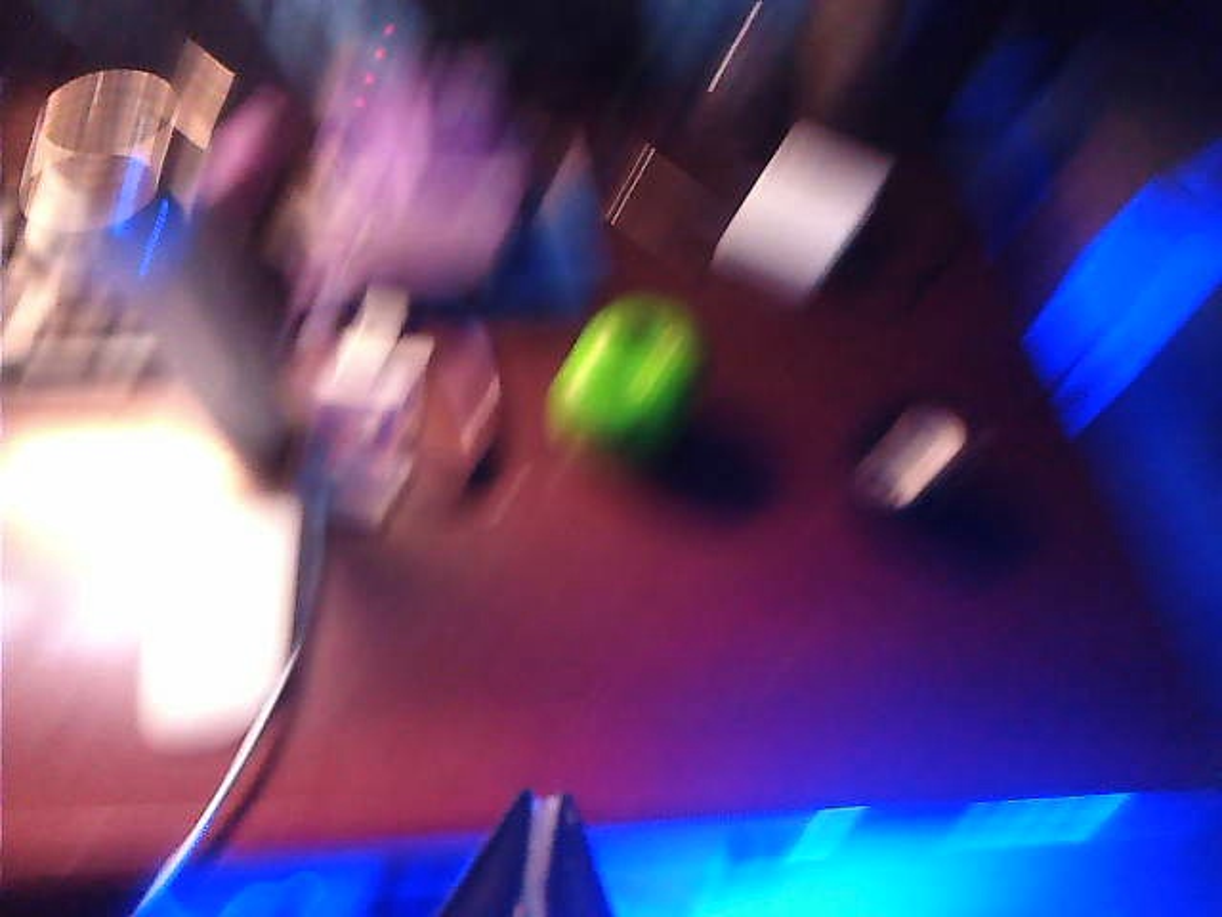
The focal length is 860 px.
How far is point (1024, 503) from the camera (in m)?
0.527
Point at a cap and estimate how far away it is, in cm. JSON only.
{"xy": [915, 457], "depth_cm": 51.7}
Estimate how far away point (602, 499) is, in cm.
50.8
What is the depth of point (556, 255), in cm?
60.3
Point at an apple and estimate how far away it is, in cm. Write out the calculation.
Pixel: (629, 373)
Opposite edges: (569, 351), (690, 393)
Size in pixels = √((690 - 569)² + (393 - 351)²) = 128 px
True size ≈ 7.2 cm
Distance = focal length · true size / size in pixels = 860 · 7.2 / 128 = 48.4 cm
